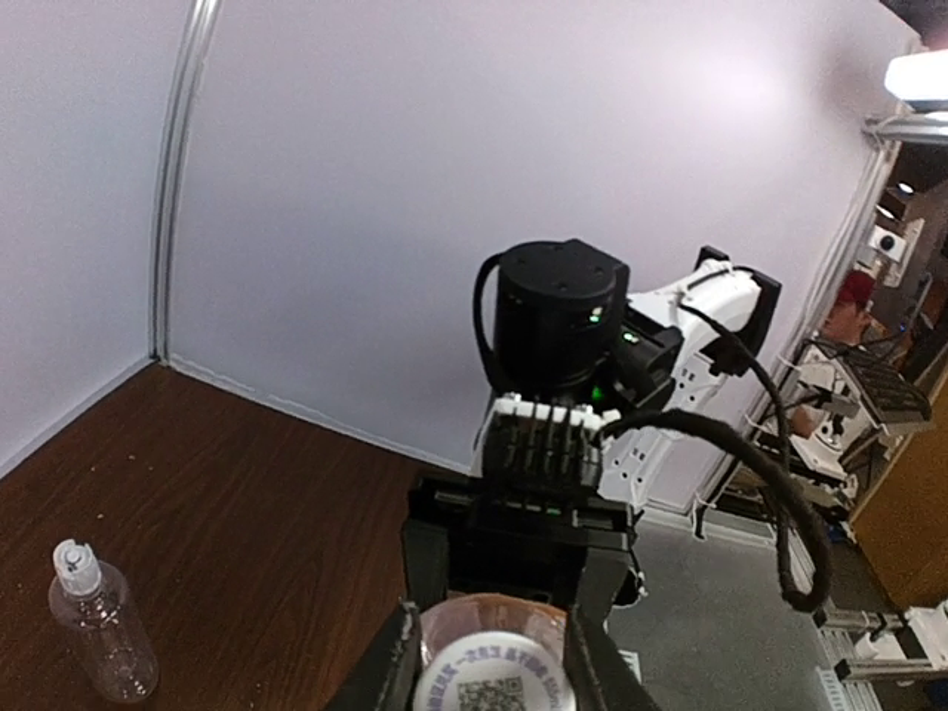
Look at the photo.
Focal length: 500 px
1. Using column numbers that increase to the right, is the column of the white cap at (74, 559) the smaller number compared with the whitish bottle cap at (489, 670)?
yes
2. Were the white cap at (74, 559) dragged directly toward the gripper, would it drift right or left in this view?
right
